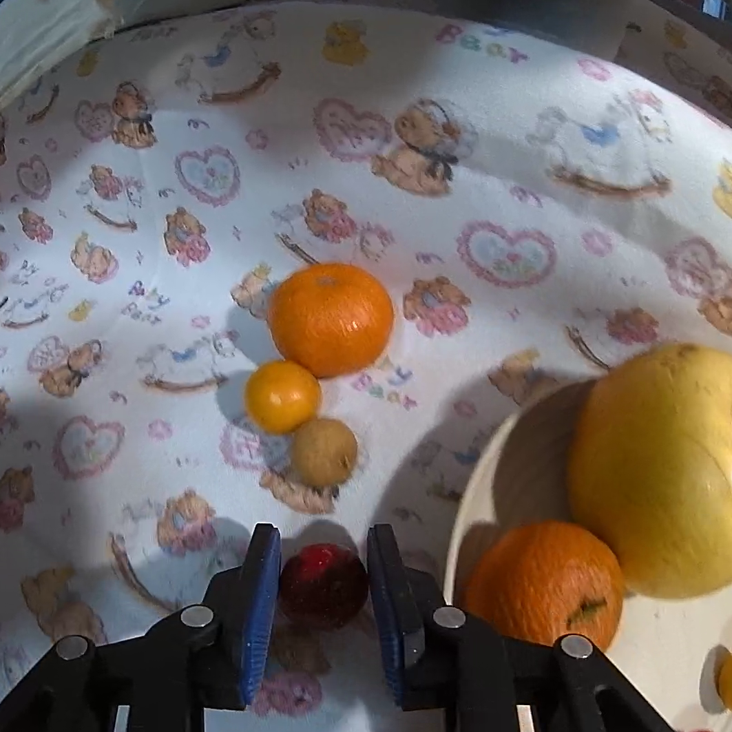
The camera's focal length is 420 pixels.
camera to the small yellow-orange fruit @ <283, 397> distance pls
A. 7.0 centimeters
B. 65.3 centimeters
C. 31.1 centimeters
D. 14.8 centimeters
D.

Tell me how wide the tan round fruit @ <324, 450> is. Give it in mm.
23 millimeters

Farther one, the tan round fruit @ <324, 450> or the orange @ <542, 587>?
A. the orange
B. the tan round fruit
B.

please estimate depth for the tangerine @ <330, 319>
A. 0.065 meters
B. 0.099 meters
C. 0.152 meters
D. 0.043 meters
C.

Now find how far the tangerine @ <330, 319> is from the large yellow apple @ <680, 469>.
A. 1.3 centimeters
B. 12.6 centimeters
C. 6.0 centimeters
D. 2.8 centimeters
B.

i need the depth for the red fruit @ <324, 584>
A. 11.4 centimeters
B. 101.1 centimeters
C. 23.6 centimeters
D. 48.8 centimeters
A.

